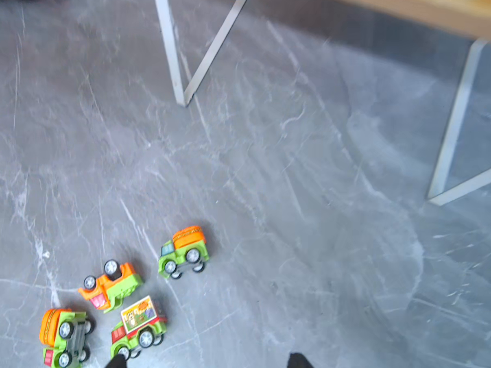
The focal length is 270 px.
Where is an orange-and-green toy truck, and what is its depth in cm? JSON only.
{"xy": [183, 250], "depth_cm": 25.2}
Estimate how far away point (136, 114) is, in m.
0.33
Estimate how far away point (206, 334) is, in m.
0.25
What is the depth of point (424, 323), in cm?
24.6
